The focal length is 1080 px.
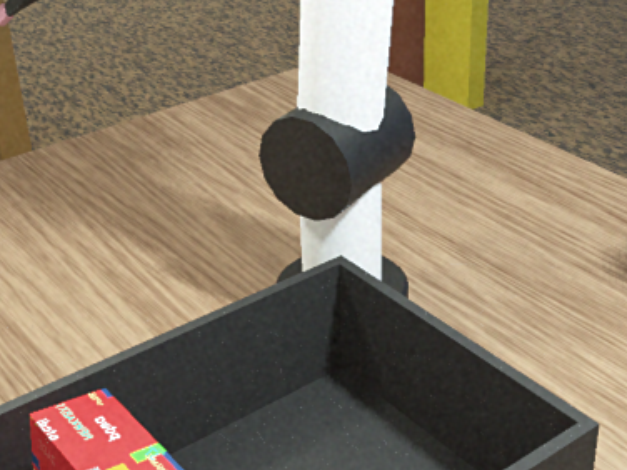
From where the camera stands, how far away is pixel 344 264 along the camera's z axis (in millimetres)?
971

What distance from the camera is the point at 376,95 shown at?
965 millimetres

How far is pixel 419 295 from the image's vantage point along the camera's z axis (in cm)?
113.5

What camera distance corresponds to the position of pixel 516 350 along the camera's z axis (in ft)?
3.440

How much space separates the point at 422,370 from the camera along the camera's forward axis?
92.1 cm

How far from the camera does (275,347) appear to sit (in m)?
0.965

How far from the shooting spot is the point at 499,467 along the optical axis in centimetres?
87.8
